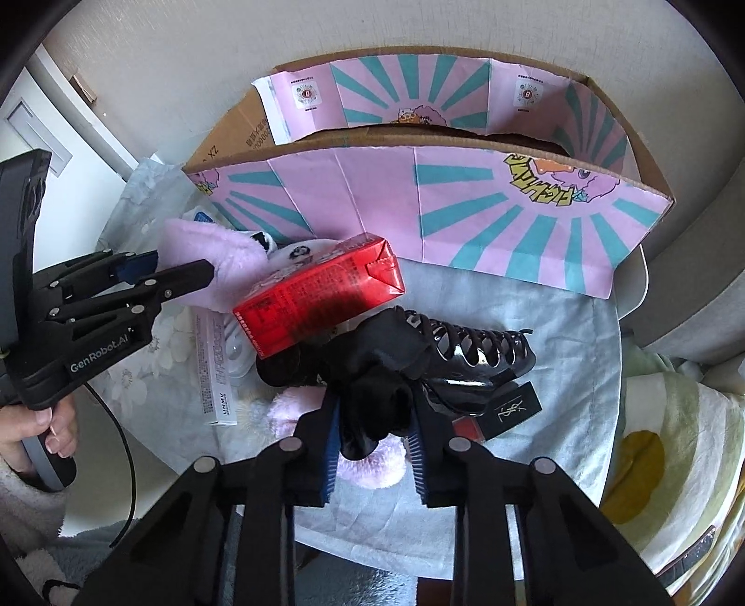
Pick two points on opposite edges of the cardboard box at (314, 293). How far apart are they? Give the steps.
Actual size ≈ 8.1 cm
Edges: (242, 327), (395, 257)
Size in the image = √((395 - 242)² + (327 - 257)²) = 168 px
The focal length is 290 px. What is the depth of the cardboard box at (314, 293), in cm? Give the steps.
Distance from the camera = focal length · actual size / size in the image = 290 · 8.1 / 168 = 14.0 cm
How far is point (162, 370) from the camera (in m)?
0.21
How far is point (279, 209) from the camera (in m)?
0.17
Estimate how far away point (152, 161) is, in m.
0.32
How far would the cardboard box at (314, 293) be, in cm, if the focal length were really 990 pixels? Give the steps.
Distance from the camera = focal length · actual size / size in the image = 990 · 8.1 / 168 = 47.7 cm
